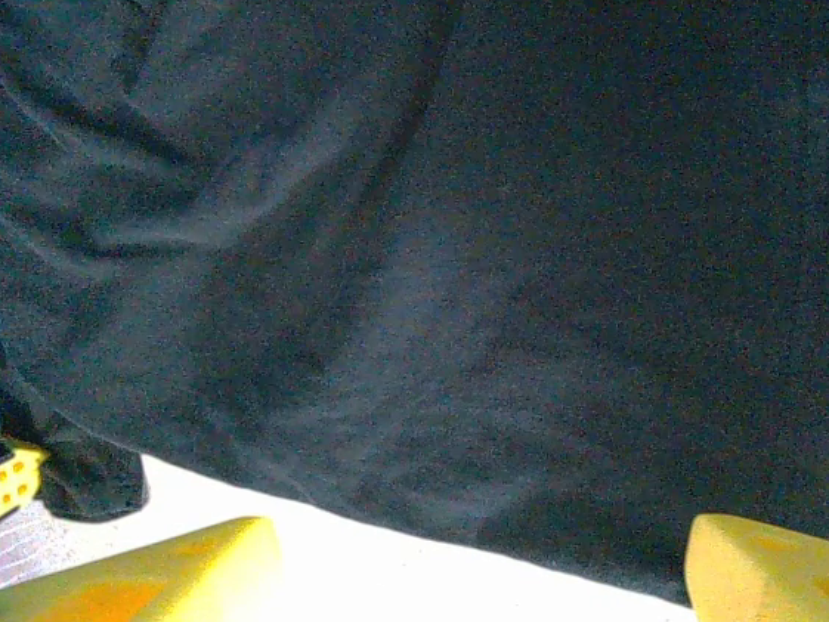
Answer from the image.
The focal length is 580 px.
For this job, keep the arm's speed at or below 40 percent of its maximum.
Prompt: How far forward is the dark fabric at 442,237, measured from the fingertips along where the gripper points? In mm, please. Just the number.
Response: 144

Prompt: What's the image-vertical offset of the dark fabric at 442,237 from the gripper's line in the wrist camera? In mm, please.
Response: 7 up

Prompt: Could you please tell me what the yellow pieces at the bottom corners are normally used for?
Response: Gripping and holding things

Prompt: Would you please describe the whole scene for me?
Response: A large piece of dark, wrinkled cloth fills most of the view, with a bright white surface showing below it. Two yellow gripper fingers reach in from the bottom corners, and another yellow piece with holes is partly visible at the left edge.

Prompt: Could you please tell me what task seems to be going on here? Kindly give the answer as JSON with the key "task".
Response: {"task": "handling or arranging a piece of dark cloth"}

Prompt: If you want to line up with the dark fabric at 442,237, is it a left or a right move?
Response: left

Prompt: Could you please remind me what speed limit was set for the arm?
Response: The arm's speed limit is 40 percent of its maximum.

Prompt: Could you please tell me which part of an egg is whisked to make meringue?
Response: The egg white

